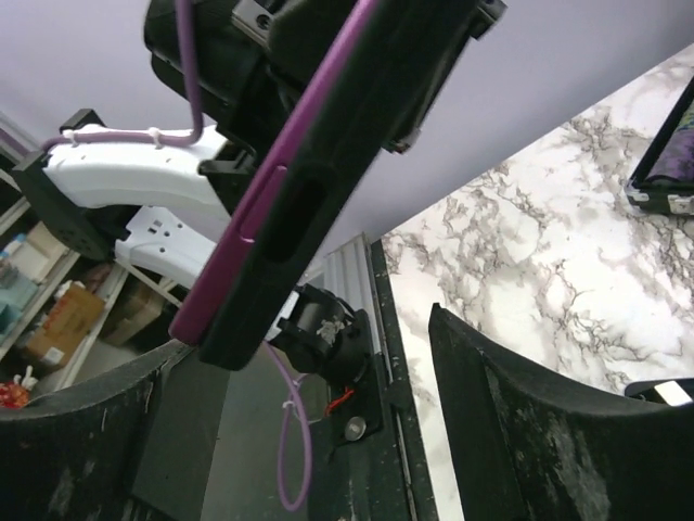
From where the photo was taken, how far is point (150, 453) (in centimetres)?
8.7

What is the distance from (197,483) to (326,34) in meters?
0.13

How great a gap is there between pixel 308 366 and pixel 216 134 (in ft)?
0.97

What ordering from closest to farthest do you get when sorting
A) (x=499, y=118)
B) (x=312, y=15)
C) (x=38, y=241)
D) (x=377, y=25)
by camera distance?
(x=377, y=25) → (x=312, y=15) → (x=499, y=118) → (x=38, y=241)

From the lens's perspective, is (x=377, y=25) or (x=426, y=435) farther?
(x=426, y=435)

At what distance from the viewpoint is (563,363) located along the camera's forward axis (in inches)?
16.27

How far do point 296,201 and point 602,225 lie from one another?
510mm

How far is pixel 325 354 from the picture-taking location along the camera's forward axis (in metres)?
0.49

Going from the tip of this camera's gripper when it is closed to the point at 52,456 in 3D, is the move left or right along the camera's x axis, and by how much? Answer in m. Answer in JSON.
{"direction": "left", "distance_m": 0.035}

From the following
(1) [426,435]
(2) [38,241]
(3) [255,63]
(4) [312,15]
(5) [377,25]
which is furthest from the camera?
(2) [38,241]

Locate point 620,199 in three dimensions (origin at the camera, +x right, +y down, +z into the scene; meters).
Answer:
(0.316, -0.074, 0.492)

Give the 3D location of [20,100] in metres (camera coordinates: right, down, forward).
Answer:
(-0.471, -0.232, 0.601)

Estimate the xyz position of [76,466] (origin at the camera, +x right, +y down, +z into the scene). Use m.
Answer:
(-0.041, 0.030, 0.063)

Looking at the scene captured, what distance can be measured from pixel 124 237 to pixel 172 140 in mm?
153

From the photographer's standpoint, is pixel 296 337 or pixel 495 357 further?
pixel 296 337

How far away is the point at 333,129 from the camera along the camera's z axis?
67 millimetres

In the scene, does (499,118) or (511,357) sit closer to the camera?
(511,357)

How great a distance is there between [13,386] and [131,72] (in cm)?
171.7

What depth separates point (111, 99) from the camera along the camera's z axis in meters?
0.61

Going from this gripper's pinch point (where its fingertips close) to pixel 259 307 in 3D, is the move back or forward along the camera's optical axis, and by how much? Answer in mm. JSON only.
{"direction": "back", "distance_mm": 60}

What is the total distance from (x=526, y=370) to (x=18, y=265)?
2.54 m

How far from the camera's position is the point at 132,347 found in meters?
2.75

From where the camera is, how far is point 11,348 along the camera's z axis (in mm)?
1856

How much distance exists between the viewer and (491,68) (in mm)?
619

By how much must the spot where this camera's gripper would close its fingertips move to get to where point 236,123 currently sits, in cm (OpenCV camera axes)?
(-6.2, -10.4, 10.6)

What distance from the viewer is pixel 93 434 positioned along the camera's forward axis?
0.07m

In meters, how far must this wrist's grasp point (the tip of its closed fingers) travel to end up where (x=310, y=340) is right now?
0.34
